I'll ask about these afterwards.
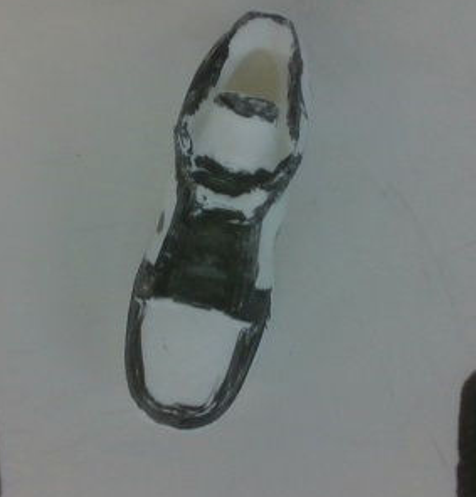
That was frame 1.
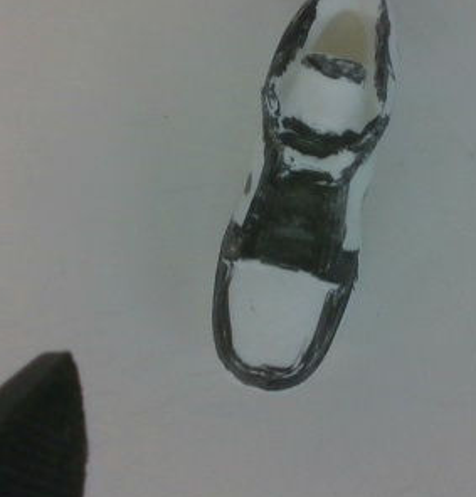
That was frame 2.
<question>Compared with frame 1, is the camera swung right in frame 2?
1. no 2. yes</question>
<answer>1</answer>
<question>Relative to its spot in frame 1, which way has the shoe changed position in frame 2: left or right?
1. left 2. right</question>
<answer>2</answer>
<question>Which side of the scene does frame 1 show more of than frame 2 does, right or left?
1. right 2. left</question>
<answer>1</answer>
